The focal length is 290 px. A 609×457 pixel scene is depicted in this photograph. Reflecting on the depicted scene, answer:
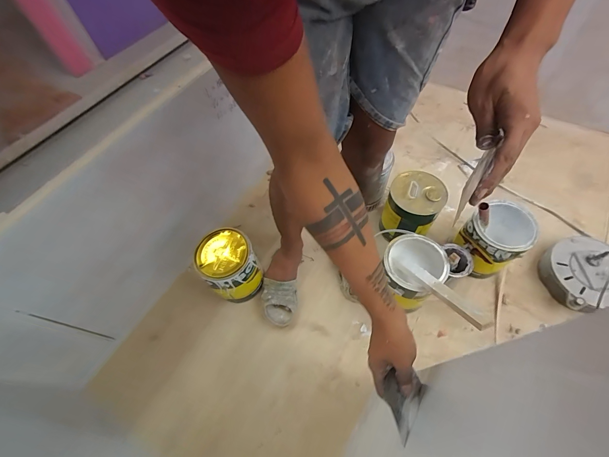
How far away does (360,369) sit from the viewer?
0.845m

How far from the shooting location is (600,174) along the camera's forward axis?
114.9cm

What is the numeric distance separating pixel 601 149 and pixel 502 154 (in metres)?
1.296

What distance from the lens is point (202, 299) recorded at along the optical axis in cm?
95.5

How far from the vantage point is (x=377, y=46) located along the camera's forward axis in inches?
18.38

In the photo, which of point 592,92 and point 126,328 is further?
point 592,92

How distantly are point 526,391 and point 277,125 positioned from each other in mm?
363

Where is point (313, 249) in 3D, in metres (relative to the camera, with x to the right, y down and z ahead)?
(0.031, 0.073, 1.019)

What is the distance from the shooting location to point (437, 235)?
1.063 m

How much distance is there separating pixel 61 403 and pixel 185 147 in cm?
72.1

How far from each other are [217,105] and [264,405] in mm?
834

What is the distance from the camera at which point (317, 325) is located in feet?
2.985

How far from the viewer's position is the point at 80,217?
1.992 feet

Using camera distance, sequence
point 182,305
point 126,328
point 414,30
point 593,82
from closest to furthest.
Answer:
point 414,30 → point 126,328 → point 182,305 → point 593,82

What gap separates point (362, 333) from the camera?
88.4 cm

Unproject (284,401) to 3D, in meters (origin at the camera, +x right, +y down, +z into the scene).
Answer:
(-0.056, 0.467, 0.785)

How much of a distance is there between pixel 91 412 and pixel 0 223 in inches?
21.19

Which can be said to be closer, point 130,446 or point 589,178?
point 130,446

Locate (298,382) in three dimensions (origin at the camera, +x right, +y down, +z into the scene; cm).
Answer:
(-1.7, 42.9, 81.4)

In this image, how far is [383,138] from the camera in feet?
1.889

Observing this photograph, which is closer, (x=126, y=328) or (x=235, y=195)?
(x=126, y=328)

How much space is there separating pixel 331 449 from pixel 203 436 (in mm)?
326

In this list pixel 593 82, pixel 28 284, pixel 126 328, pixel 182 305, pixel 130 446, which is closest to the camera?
pixel 28 284
